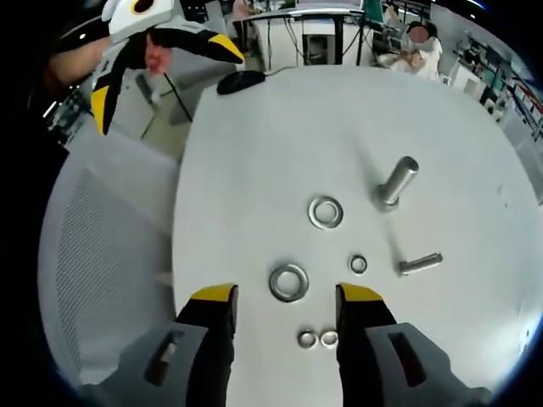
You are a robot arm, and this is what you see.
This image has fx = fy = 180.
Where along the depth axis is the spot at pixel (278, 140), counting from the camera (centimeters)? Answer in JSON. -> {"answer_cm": 23.2}
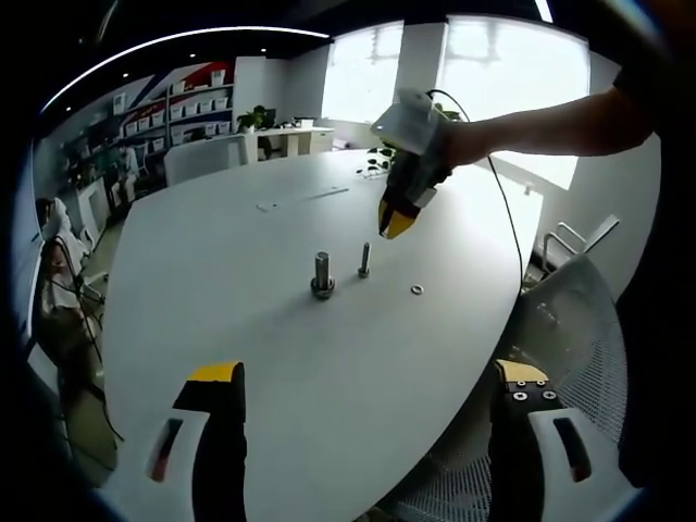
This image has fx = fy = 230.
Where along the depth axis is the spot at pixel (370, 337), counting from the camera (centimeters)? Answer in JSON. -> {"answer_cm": 28.5}
